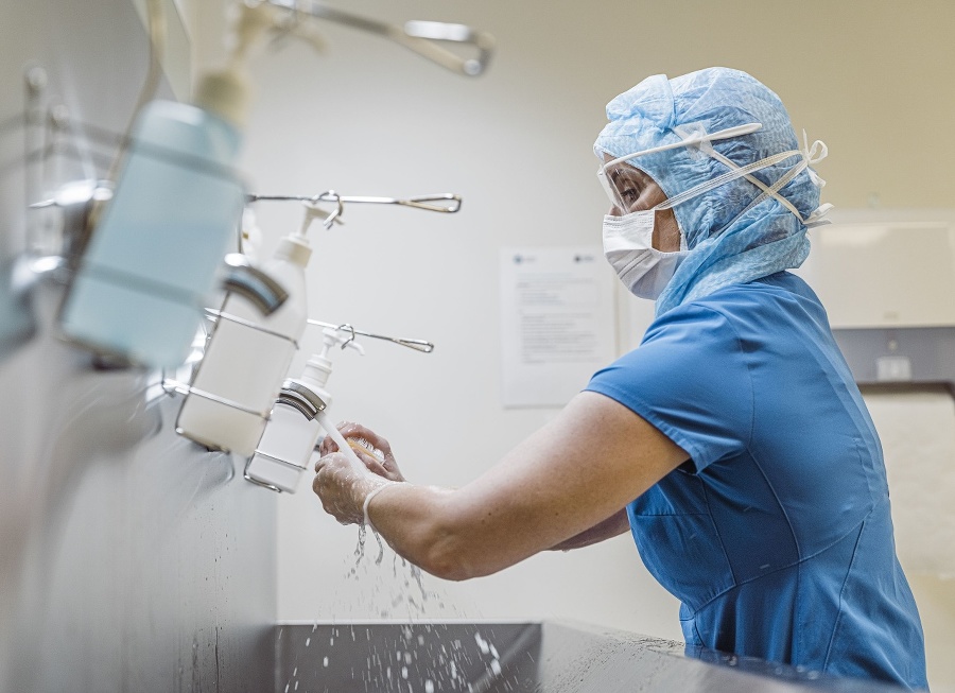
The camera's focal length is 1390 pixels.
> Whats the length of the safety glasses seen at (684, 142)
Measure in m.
~0.20 metres
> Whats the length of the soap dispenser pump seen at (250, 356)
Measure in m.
~0.22 metres
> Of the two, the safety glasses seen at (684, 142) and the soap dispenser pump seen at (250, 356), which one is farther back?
The safety glasses
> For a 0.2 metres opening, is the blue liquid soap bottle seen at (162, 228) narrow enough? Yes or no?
Yes
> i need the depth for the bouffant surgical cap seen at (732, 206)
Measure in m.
~1.52 metres
